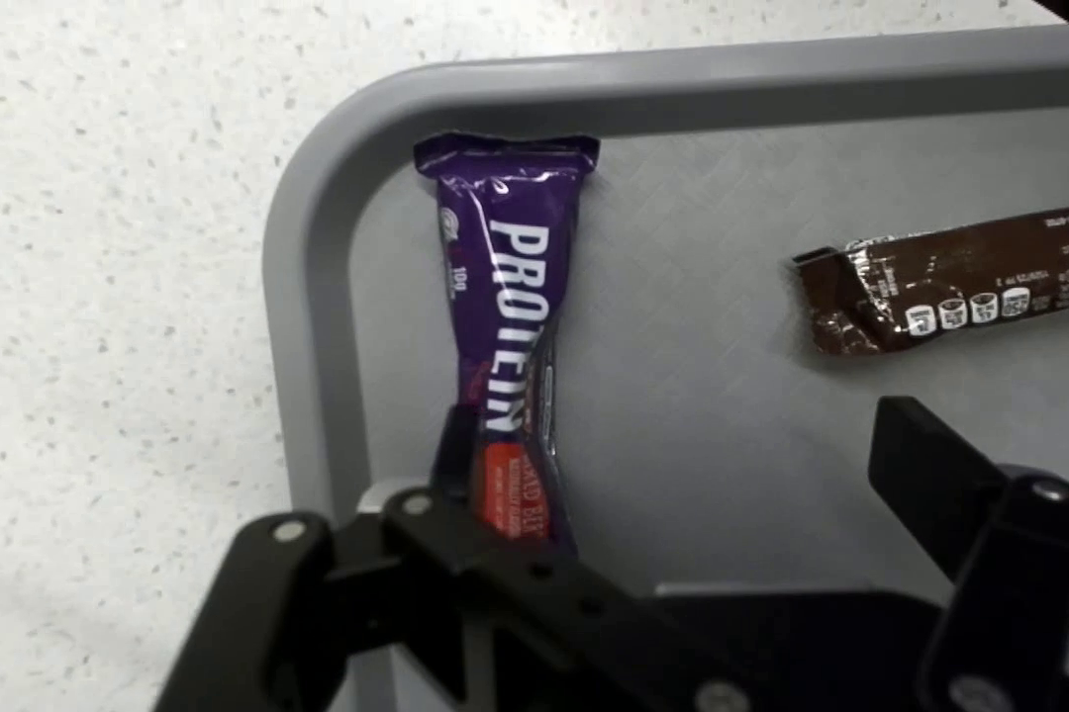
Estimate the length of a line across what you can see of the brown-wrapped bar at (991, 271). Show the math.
True size ≈ 2.7 cm
Opposite edges: (982, 223), (1002, 322)
Size in the image = sqrt((1002 - 982)^2 + (322 - 223)^2) = 101 px
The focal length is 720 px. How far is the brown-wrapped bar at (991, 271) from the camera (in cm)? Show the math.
Distance from the camera = focal length * true size / size in the image = 720 * 2.7 / 101 = 19.2 cm
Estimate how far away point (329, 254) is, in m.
0.21
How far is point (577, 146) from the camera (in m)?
0.20
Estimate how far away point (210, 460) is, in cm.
22.4
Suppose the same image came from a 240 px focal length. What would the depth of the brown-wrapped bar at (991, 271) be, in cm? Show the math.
Distance from the camera = focal length * true size / size in the image = 240 * 2.7 / 101 = 6.4 cm
